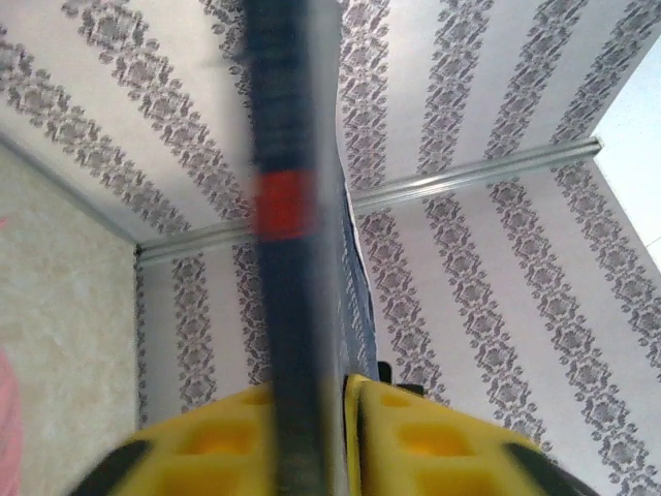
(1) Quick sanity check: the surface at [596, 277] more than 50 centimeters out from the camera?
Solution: yes
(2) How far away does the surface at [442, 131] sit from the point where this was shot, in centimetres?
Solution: 71.3
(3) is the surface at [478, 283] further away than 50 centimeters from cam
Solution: yes
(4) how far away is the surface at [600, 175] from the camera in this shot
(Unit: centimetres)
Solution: 80.3
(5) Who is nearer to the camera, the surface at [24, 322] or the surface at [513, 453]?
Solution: surface at [513, 453]
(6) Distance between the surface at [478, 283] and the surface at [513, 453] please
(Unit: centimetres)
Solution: 73.8
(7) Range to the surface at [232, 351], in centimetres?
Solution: 76.8
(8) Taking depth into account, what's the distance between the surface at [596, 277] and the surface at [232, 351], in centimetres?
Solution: 68.1
